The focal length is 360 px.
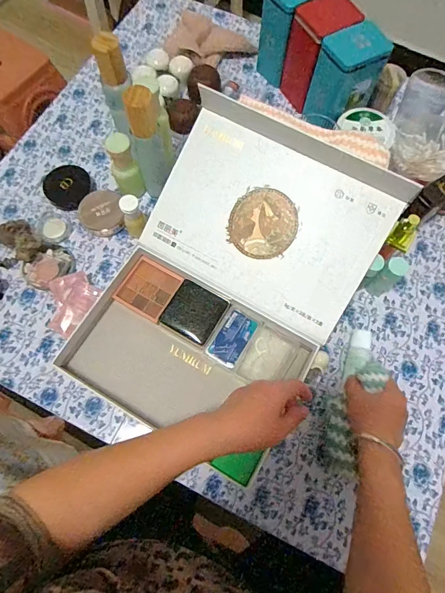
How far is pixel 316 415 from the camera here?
0.473 metres

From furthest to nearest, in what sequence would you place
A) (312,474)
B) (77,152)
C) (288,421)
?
(77,152)
(312,474)
(288,421)

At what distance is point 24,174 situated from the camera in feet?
1.924

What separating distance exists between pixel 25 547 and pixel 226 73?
736 mm

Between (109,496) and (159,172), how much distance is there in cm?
40.7

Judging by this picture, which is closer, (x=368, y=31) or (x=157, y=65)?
(x=368, y=31)

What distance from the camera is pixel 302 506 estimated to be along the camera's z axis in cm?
44.1

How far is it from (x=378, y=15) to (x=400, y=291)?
1767mm

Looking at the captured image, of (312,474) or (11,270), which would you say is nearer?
(312,474)

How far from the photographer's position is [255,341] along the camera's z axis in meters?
0.476

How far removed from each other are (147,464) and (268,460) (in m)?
0.188

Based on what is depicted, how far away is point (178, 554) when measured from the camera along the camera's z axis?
355 mm

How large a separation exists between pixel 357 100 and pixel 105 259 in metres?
0.462

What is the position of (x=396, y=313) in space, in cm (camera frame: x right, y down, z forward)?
(25.3, 2.4, 52.7)

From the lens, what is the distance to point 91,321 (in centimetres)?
47.9

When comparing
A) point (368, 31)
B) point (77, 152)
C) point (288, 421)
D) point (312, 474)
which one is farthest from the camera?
point (77, 152)

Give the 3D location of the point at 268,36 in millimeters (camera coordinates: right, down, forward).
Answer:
(76, -433, 604)

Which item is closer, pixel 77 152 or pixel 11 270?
pixel 11 270

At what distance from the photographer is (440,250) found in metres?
0.562

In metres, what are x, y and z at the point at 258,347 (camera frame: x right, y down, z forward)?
(0.047, 0.066, 0.472)

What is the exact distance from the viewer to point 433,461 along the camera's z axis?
0.459 metres

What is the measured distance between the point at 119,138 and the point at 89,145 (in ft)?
0.535

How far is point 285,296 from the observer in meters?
0.466
